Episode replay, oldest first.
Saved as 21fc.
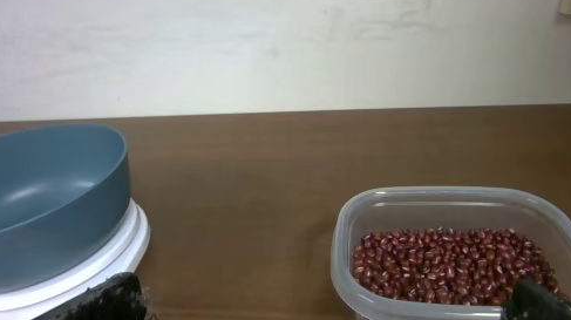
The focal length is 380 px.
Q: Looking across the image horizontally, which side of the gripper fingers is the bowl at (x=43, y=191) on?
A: left
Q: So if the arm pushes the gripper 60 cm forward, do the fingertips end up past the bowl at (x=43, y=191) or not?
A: yes
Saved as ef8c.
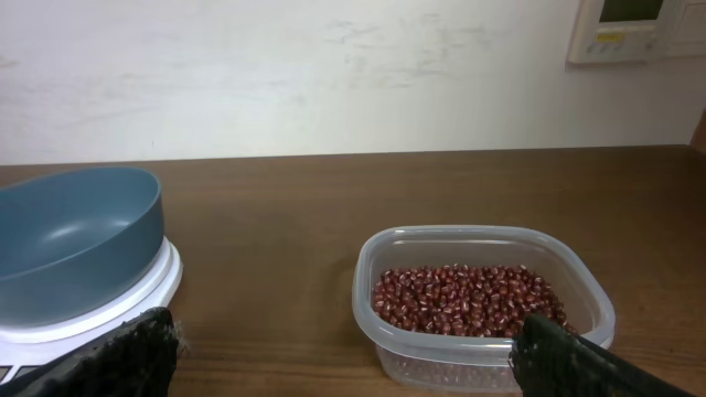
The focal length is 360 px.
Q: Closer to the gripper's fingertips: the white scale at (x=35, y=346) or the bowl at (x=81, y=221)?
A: white scale
